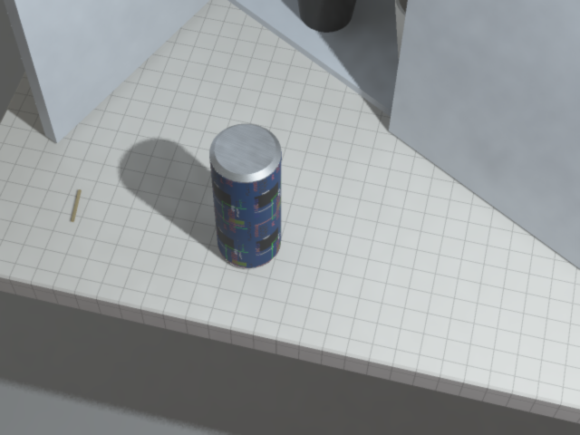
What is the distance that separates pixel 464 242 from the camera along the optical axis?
0.89 m

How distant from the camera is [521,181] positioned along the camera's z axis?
2.786ft

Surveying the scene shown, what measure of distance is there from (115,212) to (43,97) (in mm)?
113

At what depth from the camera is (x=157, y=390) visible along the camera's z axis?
147.6 centimetres

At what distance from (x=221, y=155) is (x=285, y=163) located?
0.549 feet

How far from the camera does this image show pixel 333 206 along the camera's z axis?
90.3 cm

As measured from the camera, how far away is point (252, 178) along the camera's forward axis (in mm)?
758

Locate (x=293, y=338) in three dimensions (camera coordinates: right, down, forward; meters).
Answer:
(0.003, 0.096, 0.836)

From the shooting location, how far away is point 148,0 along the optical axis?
3.064 ft

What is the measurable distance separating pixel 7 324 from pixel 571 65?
3.410 ft

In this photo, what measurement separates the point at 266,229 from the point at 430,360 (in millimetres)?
164

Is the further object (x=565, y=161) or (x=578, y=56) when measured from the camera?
(x=565, y=161)

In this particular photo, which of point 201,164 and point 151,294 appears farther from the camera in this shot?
point 201,164

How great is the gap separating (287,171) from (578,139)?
264 millimetres

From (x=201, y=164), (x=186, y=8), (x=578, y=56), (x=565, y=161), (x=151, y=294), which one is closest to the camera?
(x=578, y=56)

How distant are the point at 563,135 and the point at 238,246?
0.26 m

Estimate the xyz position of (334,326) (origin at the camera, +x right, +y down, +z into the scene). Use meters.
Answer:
(0.036, 0.087, 0.842)

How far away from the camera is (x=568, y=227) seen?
843 mm

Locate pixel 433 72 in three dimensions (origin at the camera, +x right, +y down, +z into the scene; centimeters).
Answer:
(11.4, -11.5, 84.0)

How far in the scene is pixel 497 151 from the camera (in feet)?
2.78

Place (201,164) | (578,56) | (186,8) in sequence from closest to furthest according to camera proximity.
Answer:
(578,56) → (201,164) → (186,8)

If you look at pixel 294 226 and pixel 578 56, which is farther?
pixel 294 226

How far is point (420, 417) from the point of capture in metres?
1.46
